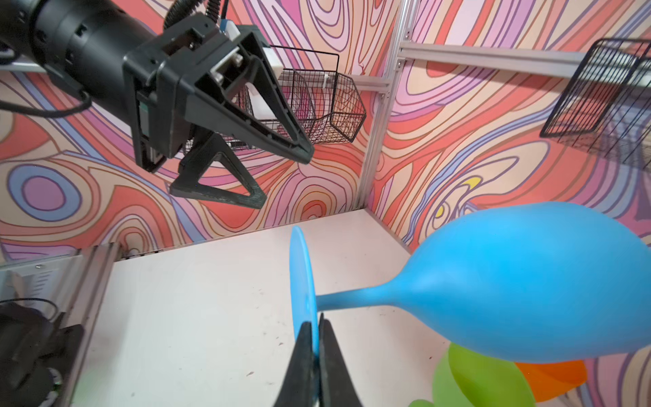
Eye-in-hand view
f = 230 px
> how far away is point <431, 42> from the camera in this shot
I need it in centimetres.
55cm
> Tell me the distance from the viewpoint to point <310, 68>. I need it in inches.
22in
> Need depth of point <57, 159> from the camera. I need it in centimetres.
44cm
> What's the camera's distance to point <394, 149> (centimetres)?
70cm
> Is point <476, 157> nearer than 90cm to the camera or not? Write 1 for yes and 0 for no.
1
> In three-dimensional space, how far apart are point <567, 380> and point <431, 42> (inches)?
25in
